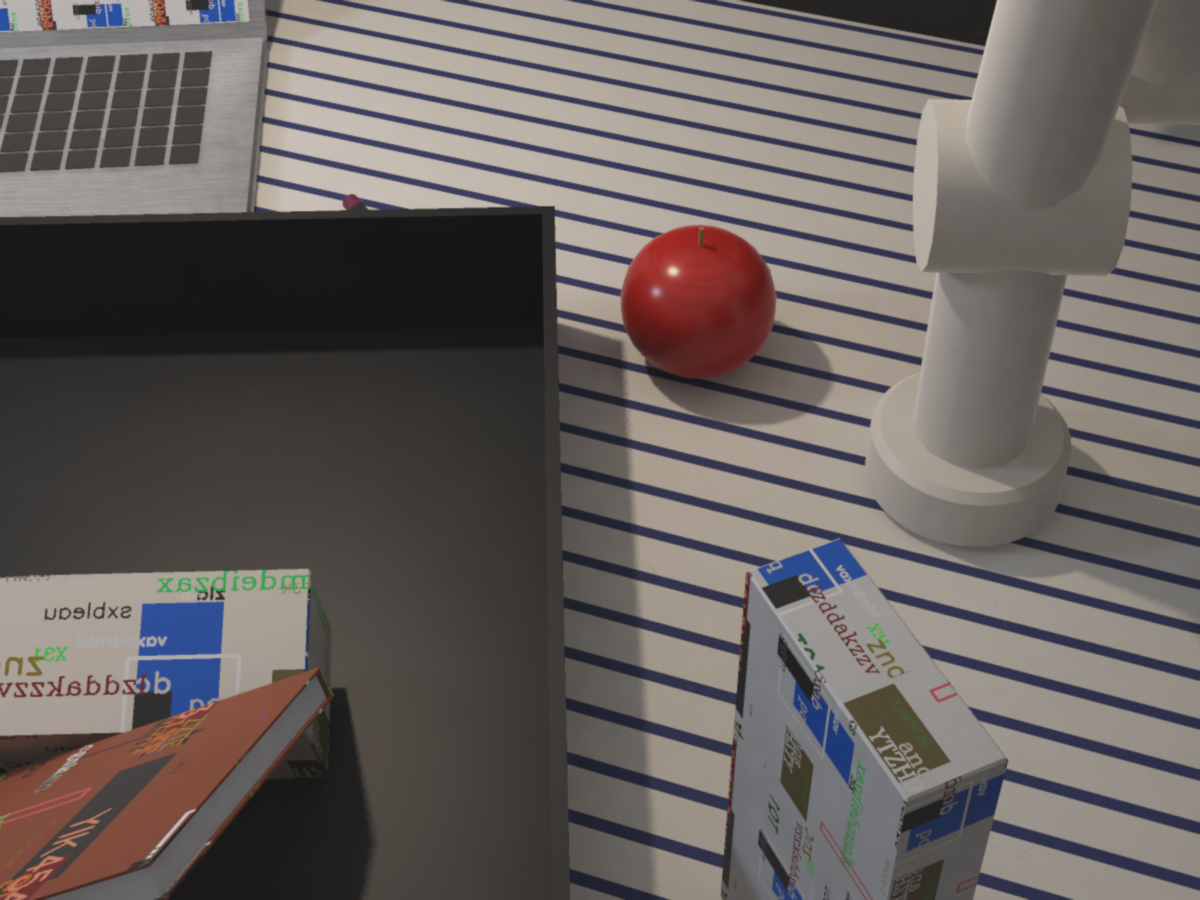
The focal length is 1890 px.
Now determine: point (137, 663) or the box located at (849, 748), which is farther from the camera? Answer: point (137, 663)
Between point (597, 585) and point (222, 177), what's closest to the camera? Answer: point (597, 585)
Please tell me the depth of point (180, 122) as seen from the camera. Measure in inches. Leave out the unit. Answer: 42.2
